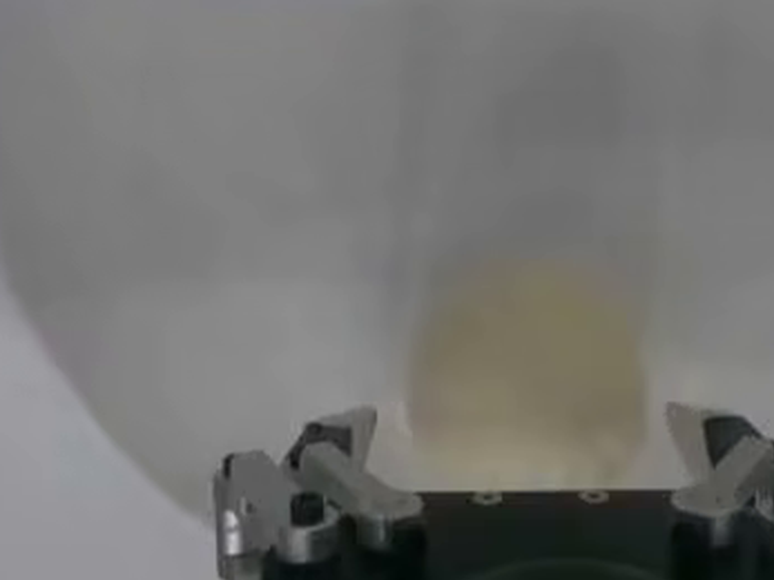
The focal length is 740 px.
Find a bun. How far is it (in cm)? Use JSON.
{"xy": [529, 360], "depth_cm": 24.9}
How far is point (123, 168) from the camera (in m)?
0.220
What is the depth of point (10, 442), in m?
0.224
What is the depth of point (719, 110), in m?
0.251
